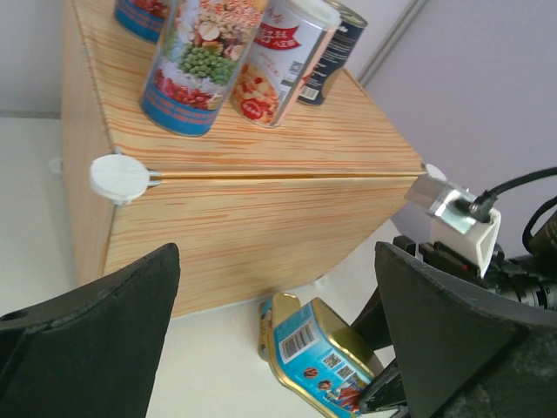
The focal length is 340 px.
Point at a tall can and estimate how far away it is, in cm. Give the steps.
Pixel: (207, 35)
Edges: (159, 41), (237, 73)
Apparent span = sqrt((237 - 159)^2 + (73 - 41)^2) = 84 px
Real span: about 6.0 cm
Distance from the camera = focal length * real span / apparent span = 340 * 6.0 / 84 = 24.3 cm
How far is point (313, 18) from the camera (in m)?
0.282
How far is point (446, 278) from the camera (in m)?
0.102
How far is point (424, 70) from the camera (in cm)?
85.2
